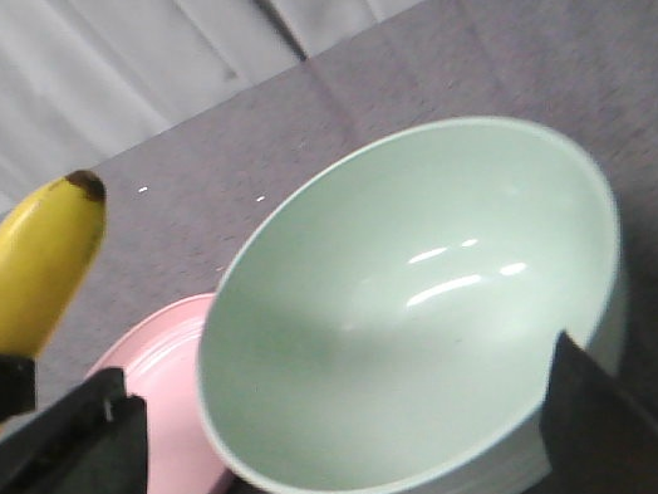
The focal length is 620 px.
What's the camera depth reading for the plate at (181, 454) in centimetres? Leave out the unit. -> 40.5
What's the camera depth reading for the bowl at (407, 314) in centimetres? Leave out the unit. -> 35.9
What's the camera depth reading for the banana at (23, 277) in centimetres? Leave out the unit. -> 23.0
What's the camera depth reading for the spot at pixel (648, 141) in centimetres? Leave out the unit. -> 37.1
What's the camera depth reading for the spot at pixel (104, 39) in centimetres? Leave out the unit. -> 77.4
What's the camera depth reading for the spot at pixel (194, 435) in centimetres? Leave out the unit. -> 41.1
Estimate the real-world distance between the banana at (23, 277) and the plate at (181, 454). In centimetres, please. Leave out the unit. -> 21.5
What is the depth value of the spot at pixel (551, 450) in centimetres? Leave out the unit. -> 11.2
